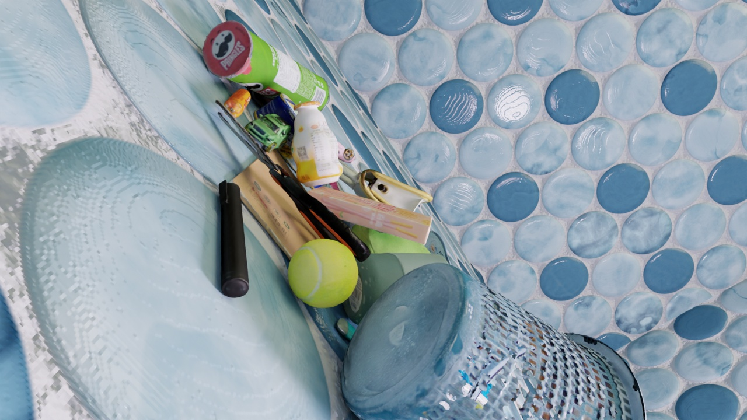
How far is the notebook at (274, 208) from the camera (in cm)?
62.7
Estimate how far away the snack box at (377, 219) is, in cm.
68.7
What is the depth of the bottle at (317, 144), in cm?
70.4
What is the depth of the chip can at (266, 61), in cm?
76.9
